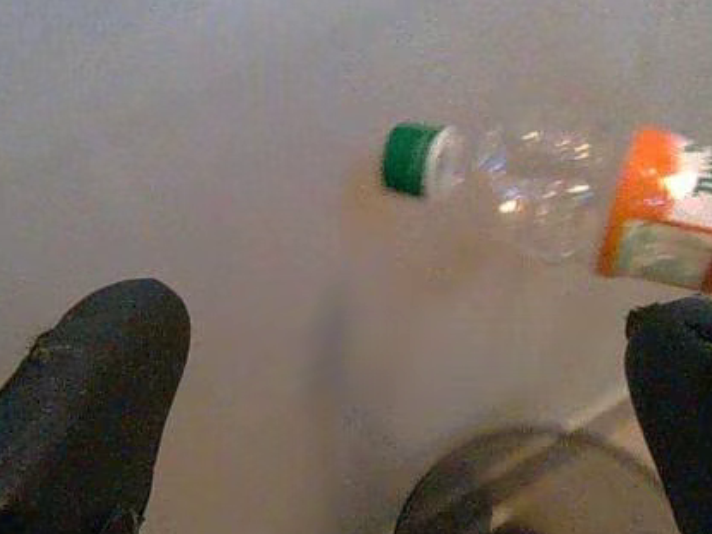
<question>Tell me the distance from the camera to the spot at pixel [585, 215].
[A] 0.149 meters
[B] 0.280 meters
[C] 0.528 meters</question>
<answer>[B]</answer>
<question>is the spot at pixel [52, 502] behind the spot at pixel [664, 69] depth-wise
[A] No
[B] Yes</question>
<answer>[A]</answer>
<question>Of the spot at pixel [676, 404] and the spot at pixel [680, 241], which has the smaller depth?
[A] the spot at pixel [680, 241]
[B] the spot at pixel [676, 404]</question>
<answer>[B]</answer>
